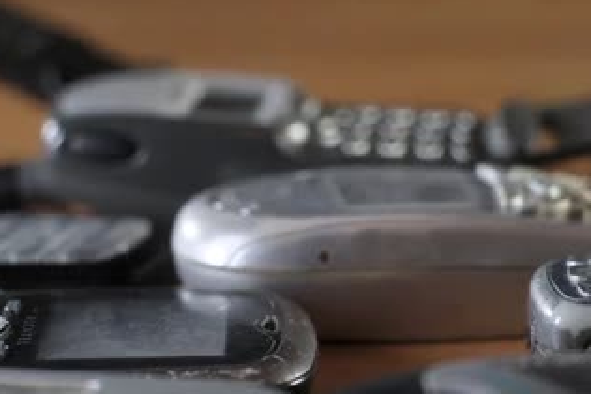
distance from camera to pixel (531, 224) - 18.0 inches
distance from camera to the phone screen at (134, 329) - 16.6 inches
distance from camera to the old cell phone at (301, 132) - 21.6 inches
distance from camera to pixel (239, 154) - 21.1 inches
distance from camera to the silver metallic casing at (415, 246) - 17.8 inches
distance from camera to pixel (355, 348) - 18.2 inches
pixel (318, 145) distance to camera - 21.3 inches
